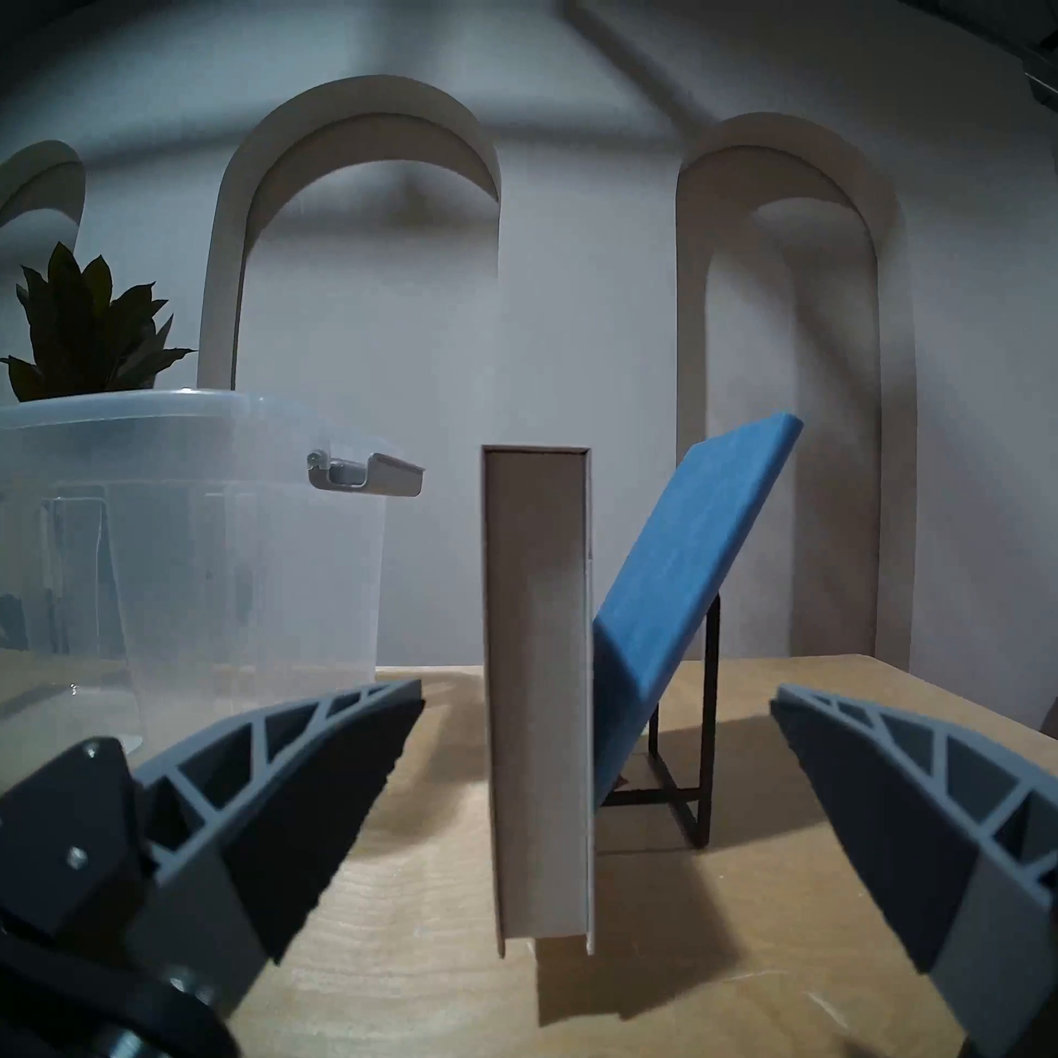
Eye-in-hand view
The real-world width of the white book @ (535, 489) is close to 3.0 cm.
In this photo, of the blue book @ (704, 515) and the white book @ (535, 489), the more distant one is the blue book.
